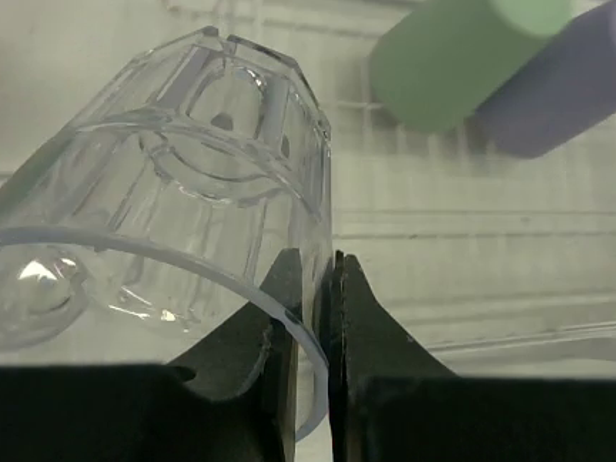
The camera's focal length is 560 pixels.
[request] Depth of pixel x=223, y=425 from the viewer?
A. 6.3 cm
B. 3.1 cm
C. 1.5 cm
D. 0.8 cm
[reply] A
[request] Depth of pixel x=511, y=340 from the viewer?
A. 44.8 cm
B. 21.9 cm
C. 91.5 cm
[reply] A
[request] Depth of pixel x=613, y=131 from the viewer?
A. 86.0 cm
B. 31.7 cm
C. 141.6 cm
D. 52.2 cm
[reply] D
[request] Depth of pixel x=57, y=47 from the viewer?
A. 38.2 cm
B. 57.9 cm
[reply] A
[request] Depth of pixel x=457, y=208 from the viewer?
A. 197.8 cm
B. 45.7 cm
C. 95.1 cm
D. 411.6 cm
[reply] B
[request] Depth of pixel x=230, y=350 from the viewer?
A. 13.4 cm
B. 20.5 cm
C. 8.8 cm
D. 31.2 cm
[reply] C
